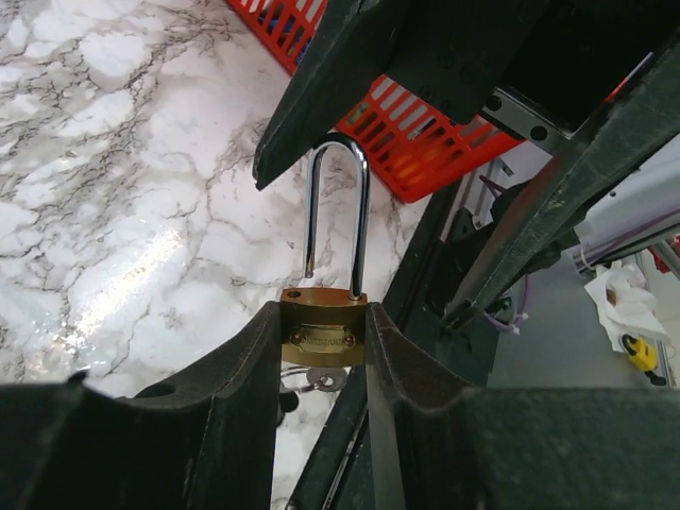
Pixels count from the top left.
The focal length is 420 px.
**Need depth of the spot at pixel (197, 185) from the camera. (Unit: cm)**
approx. 35.1 centimetres

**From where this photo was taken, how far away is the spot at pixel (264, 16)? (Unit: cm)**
approx. 46.7 centimetres

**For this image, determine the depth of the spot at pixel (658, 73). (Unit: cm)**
approx. 9.5 centimetres

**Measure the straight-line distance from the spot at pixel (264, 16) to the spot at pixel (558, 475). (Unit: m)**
approx. 0.536 metres

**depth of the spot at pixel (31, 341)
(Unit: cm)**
approx. 23.8 centimetres

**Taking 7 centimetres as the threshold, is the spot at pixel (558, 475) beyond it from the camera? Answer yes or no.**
no

